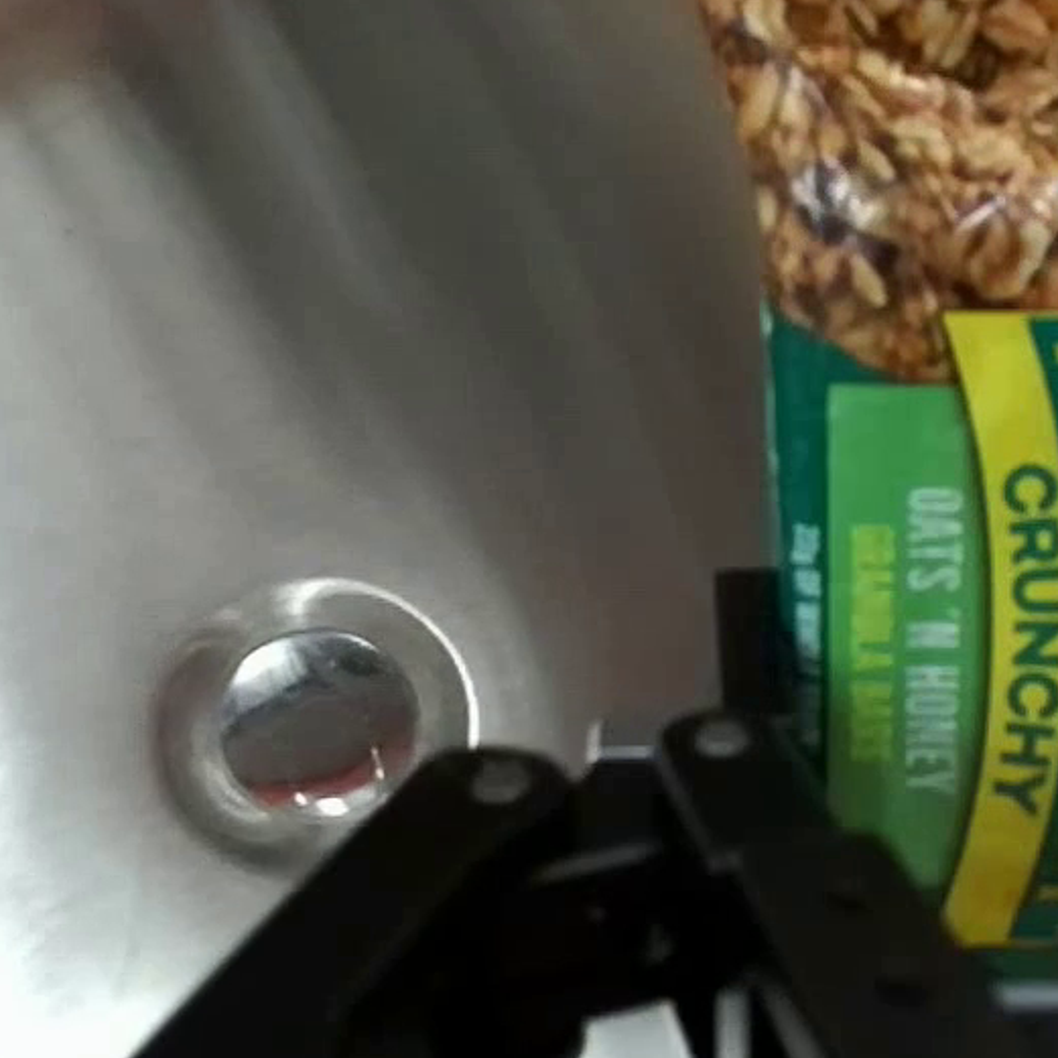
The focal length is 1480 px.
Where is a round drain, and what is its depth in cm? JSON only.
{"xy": [313, 697], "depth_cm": 31.9}
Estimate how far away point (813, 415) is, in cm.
13.8
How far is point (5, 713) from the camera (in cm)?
30.7
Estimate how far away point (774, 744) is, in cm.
12.4
